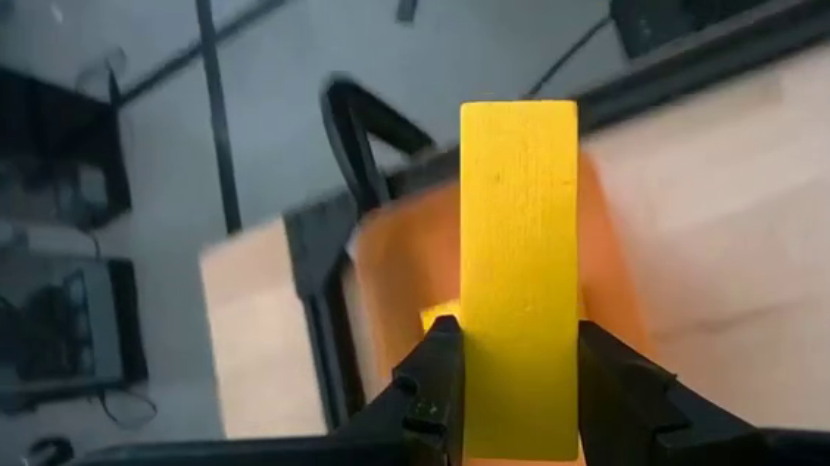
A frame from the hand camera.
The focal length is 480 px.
| the yellow block at pixel (518, 134) width, estimated | 0.9 inches |
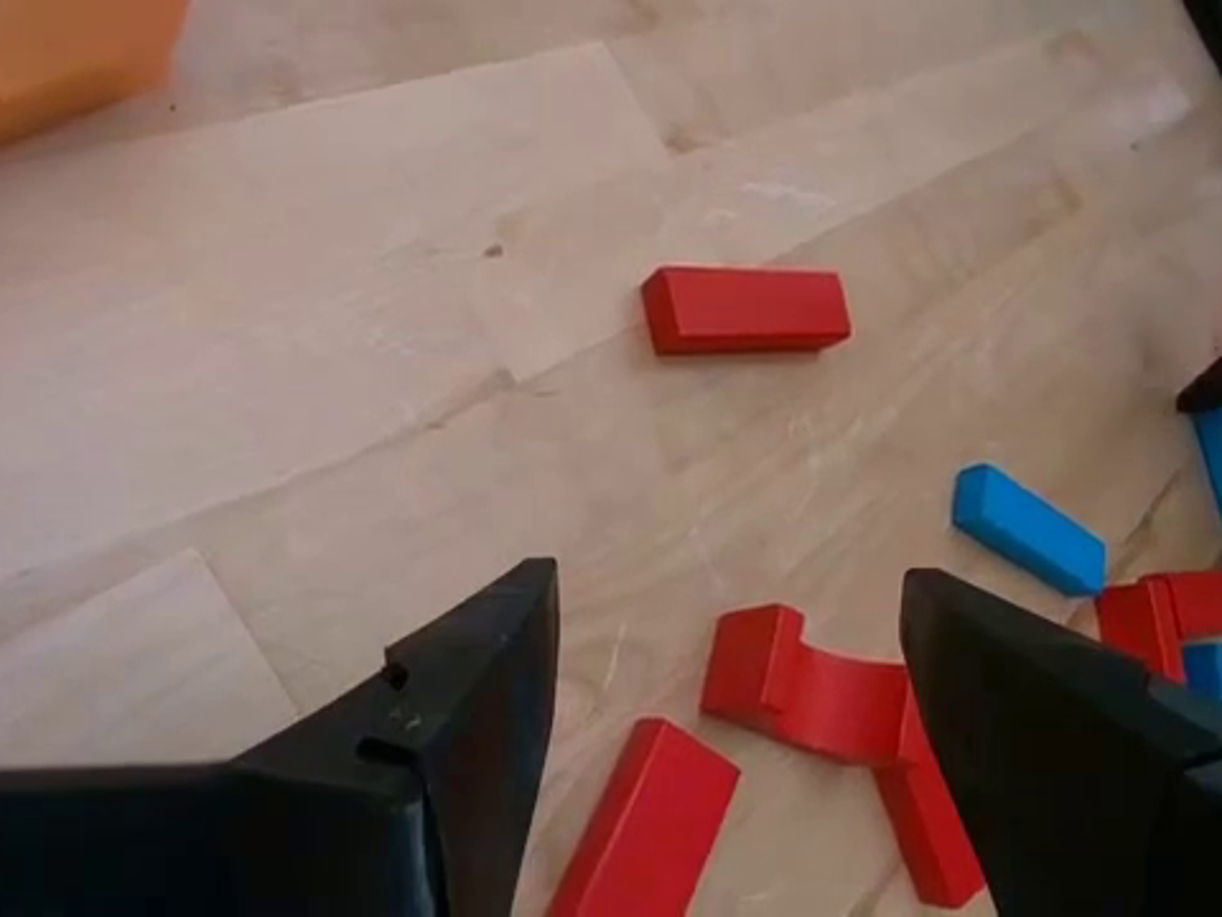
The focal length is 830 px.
| the blue block at pixel (1006, 518) width, estimated | 1.1 inches |
